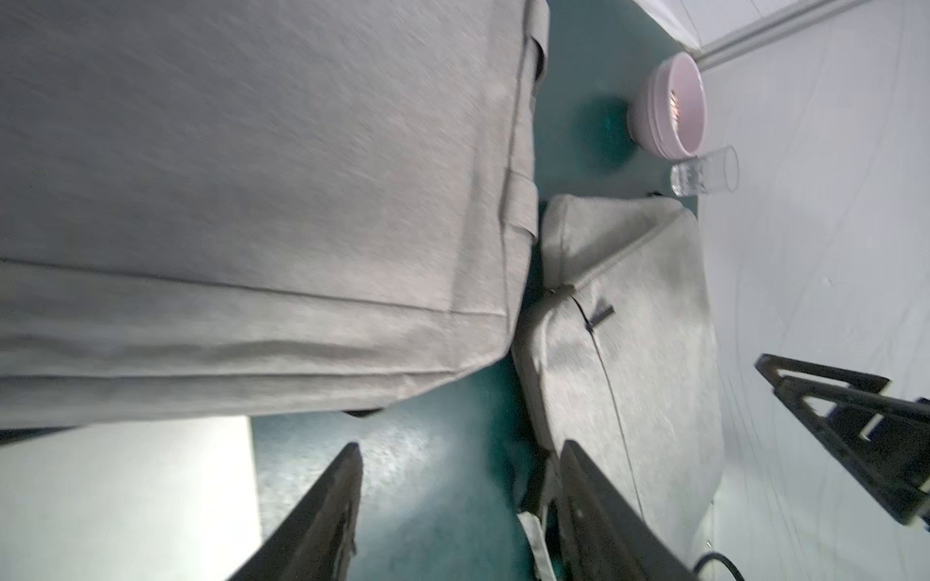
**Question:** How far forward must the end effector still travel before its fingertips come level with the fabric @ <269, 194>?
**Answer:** 7.7 centimeters

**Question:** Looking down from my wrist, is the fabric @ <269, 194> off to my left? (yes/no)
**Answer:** Yes

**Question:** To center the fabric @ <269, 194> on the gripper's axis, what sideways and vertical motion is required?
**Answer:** Left by 8.2 centimeters, up by 5.7 centimeters

